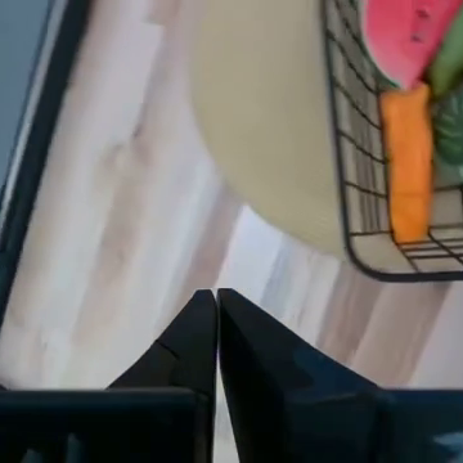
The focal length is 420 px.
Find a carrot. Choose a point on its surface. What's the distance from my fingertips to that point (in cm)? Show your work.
Where the fingertips would meet: pixel (213, 308), depth ≈ 11.0 cm
Carrot: pixel (407, 117), depth ≈ 29.6 cm
Ahead = object depth - fingertip depth = 29.6 - 11.0 = 18.6 cm
Right of the fingertips ≈ 15.6 cm
Down from the fingertips ≈ -10.4 cm
Straight-line distance = sqrt(ahead^2 + right^2 + down^2) = sqrt(18.6^2 + 15.6^2 + (-10.4)^2) = 26.4 cm
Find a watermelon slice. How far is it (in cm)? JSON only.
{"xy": [407, 25], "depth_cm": 28.2}
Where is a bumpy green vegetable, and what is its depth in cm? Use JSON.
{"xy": [455, 52], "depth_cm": 28.0}
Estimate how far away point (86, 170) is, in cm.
44.3
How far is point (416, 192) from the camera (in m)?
0.298
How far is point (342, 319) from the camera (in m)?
0.348
